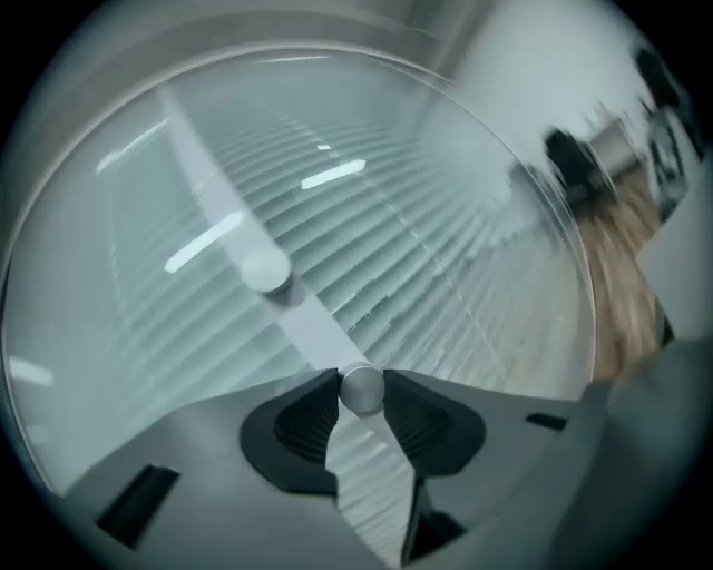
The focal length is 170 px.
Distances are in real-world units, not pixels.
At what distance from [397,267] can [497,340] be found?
0.202 m

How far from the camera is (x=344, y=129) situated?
0.245 metres

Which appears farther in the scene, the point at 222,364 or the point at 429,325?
the point at 429,325

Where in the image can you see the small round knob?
(359, 387)

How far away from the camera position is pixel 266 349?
12.9 centimetres

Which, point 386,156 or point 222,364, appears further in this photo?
point 386,156

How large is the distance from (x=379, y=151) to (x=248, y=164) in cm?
21.1

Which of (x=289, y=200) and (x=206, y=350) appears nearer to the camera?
(x=206, y=350)

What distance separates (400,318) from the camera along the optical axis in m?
0.177

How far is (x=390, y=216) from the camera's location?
0.689 feet

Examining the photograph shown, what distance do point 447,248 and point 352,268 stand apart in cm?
14.9

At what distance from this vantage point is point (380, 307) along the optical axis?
0.173 m

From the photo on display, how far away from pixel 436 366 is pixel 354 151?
13.09 inches

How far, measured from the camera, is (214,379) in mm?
108

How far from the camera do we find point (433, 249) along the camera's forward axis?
217 millimetres

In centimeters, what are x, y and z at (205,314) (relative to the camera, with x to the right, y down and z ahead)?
(-13.9, 2.8, 12.1)

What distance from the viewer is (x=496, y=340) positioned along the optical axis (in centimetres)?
21.0

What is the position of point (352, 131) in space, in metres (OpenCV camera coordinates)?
(-0.010, -0.284, 0.248)
